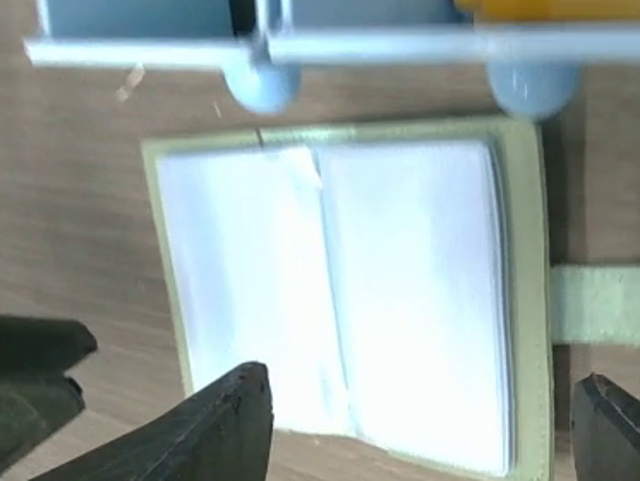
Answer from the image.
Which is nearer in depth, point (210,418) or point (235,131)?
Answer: It looks like point (210,418) is nearer.
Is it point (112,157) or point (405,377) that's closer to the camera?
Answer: Point (405,377) is the nearer one.
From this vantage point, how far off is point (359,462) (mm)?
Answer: Approximately 256 millimetres.
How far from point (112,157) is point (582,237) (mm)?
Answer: That's roughly 188 millimetres.
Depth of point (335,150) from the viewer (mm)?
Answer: Close to 223 millimetres.
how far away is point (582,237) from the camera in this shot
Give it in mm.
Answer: Estimated at 191 millimetres.
